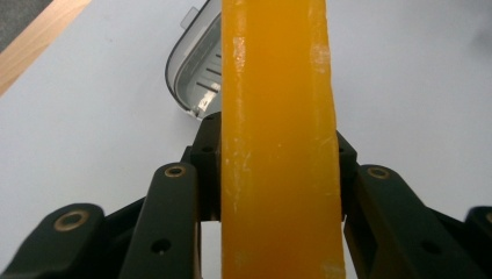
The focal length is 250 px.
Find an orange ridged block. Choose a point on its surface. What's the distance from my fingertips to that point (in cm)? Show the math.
Where the fingertips would meet: at (257, 128), depth ≈ 10.8 cm
Orange ridged block: at (282, 207), depth ≈ 7.1 cm
Ahead = object depth − fingertip depth = 7.1 − 10.8 = -3.7 cm
Right of the fingertips ≈ 0.6 cm
Down from the fingertips ≈ 2.4 cm
Straight-line distance = √(ahead² + right² + down²) = √((-3.7)² + 0.6² + 2.4²) = 4.5 cm
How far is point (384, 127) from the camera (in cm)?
24.4
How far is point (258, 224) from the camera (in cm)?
7.0
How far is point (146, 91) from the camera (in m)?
0.262
